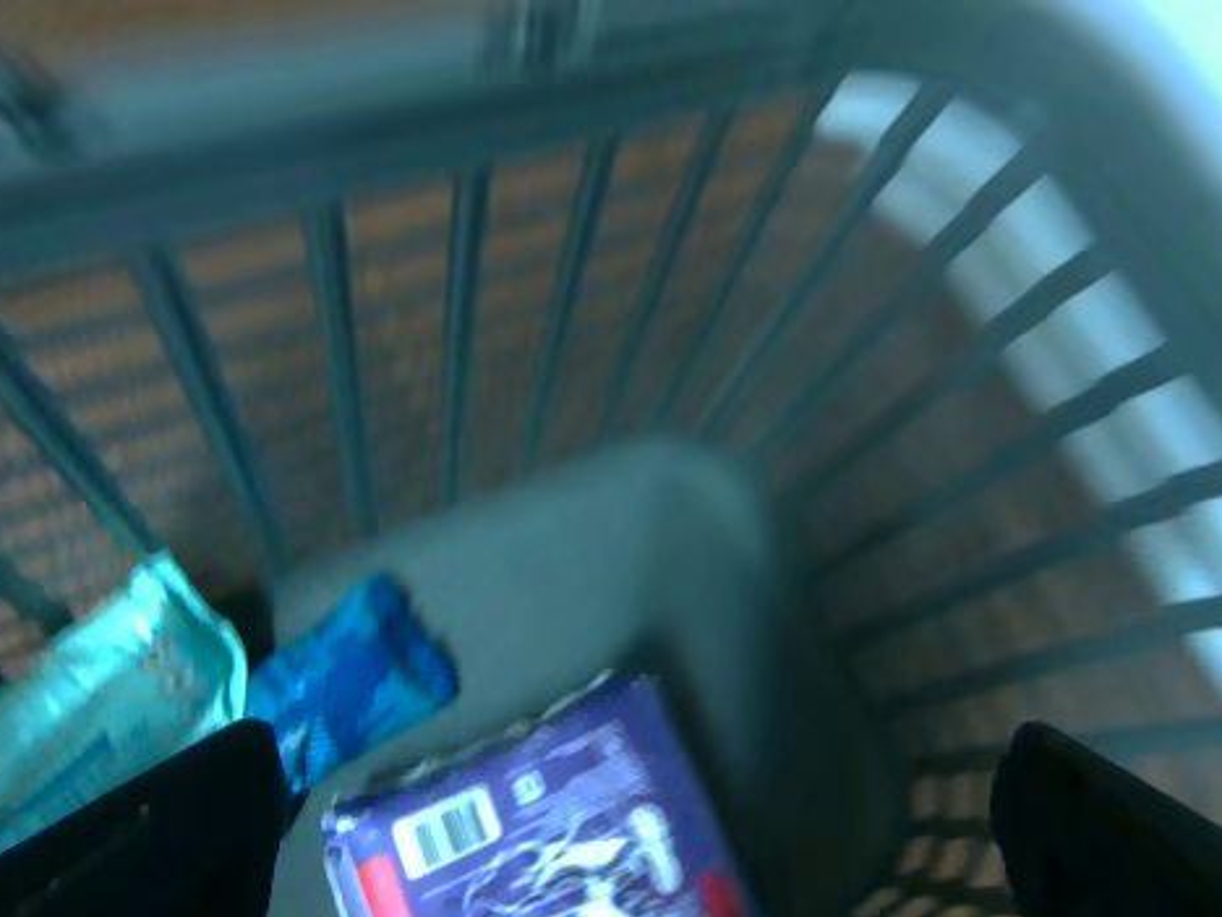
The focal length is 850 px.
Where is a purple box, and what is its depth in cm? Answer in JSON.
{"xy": [552, 839], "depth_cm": 29.3}
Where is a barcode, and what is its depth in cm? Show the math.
Location: (453, 826)
Edge pixels: (397, 854), (495, 810)
Size in the image = sqrt((495 - 397)^2 + (854 - 810)^2) = 107 px
Real size: about 3.4 cm
Depth = focal length * real size / size in the image = 850 * 3.4 / 107 = 27.0 cm
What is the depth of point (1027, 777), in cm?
8.9
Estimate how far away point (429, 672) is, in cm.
34.6
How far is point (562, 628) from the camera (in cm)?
38.2
